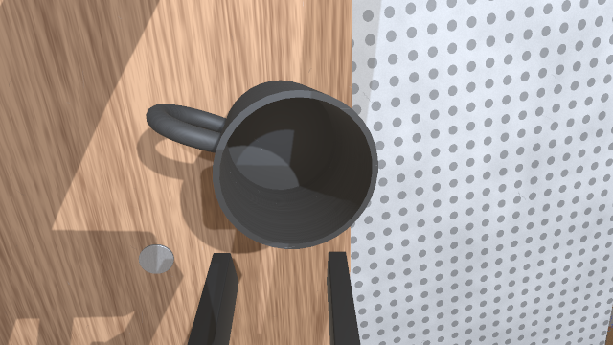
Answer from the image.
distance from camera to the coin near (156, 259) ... 235 mm.
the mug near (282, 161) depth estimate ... 226 mm.
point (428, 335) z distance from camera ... 310 mm.
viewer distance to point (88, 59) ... 191 mm.
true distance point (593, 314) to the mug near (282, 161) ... 370 mm.
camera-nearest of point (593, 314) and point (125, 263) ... Point (125, 263).
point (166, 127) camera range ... 146 mm.
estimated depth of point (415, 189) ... 257 mm.
